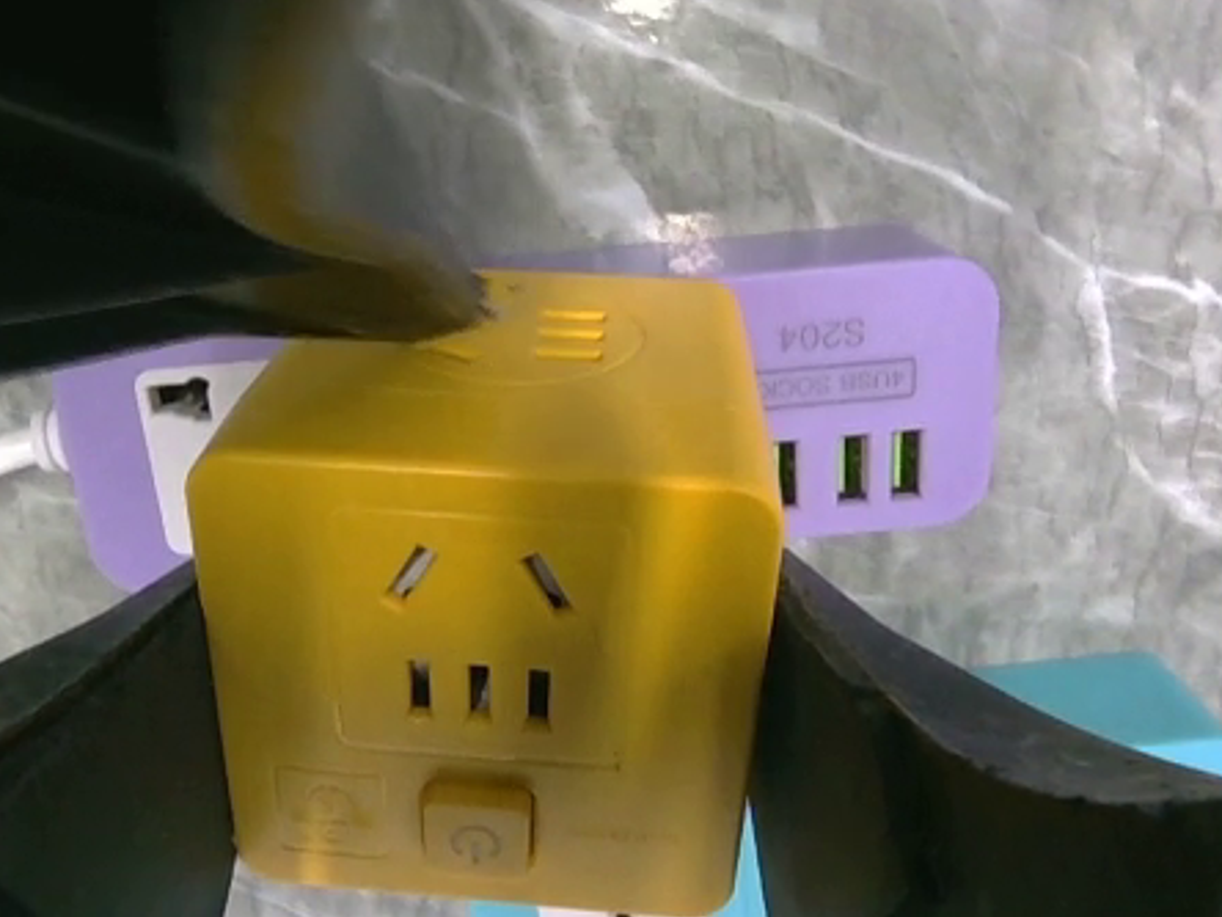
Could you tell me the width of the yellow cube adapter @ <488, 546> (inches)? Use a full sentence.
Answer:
The yellow cube adapter @ <488, 546> measures 2.3in across.
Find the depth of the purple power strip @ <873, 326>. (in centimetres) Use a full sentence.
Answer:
The purple power strip @ <873, 326> sits 18.0cm from the camera.
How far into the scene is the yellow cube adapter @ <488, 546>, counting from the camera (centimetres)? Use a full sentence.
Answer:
The depth of the yellow cube adapter @ <488, 546> is 10.5cm.
